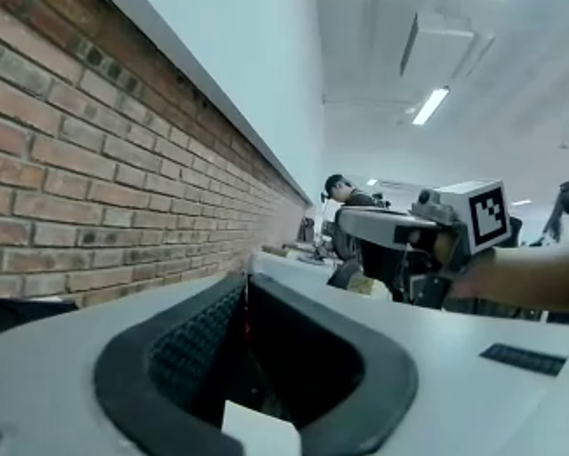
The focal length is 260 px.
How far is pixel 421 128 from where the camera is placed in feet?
13.489

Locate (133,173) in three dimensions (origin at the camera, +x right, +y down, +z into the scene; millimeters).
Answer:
(-425, -134, 662)

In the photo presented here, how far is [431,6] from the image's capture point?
1.761 m

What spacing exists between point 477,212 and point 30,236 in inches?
28.84

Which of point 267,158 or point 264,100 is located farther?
point 267,158

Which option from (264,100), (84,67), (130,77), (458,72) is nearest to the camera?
(84,67)

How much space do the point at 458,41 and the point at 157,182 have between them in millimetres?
2622

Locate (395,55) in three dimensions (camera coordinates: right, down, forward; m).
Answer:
(1.386, -1.913, 2.567)

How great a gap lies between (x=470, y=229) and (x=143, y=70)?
775mm

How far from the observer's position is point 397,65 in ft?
9.020

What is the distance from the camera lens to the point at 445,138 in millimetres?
4034

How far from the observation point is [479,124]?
147.61 inches

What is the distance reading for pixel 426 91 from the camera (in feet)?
8.971

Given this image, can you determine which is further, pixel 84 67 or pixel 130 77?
pixel 130 77

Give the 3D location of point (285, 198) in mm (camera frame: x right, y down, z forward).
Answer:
(13, -309, 2821)

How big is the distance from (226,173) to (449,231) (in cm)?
113.0

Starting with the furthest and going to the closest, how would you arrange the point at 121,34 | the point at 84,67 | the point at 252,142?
the point at 252,142
the point at 121,34
the point at 84,67

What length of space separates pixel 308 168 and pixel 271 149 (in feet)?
5.321

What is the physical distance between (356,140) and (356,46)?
201.0 cm

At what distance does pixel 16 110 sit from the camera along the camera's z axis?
0.299m

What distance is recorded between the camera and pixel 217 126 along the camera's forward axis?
3.445 ft

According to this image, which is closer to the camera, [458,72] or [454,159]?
[458,72]

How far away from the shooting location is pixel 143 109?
0.616 meters
